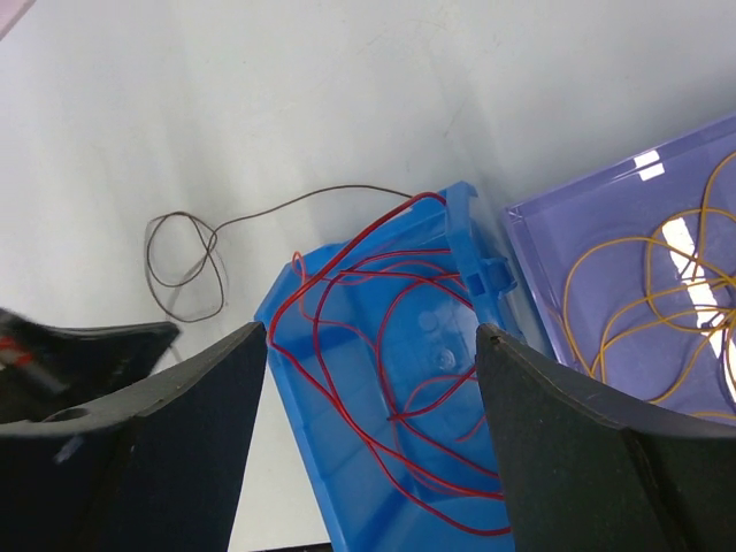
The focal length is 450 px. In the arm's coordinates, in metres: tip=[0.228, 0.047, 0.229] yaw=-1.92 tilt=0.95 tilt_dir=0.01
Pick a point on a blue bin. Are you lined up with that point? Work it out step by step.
Blue bin: at (430, 330)
Where the gripper would land if lowered vertically: (497, 294)
Error right in the picture ~ -0.052 m
Error up in the picture ~ -0.030 m
Picture right, in the arm's axes = (cos(yaw), sin(yaw)) = (cos(-1.92), sin(-1.92)) = (-0.342, -0.940)
Picture up, in the arm's axes = (-sin(yaw), cos(yaw)) = (0.940, -0.342)
Move = error right * picture right + error up * picture up = -0.052 * (-0.342, -0.940) + (-0.030) * (0.940, -0.342) = (-0.010, 0.059) m
Target = tip + move = (0.228, 0.047) + (-0.010, 0.059) = (0.218, 0.106) m
Distance to move = sqrt((-0.010)**2 + 0.059**2) = 0.060 m
Lined up (within 0.02 m)? 0.060 >= 0.02, so no
